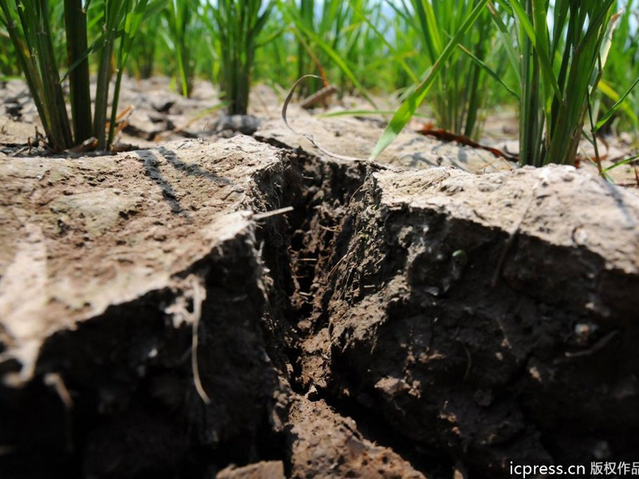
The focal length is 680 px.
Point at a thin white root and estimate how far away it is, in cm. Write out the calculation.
Pixel: (195, 337)
Endpoints: (195, 276), (204, 402)
Apparent size = √((204 - 195)² + (402 - 276)²) = 126 px
Actual size ≈ 4.0 cm
Depth = focal length × actual size / apparent size = 680 × 4.0 / 126 = 21.6 cm
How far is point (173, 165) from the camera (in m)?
0.287
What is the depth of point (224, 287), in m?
0.237
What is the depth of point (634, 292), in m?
0.220
